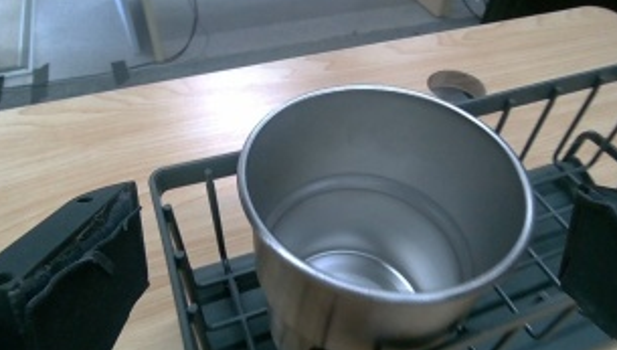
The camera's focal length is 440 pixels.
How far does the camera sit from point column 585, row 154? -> 32.2 cm, roughly.
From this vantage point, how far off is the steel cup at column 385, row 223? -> 17.3 cm.
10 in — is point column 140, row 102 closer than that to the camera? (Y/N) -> N.
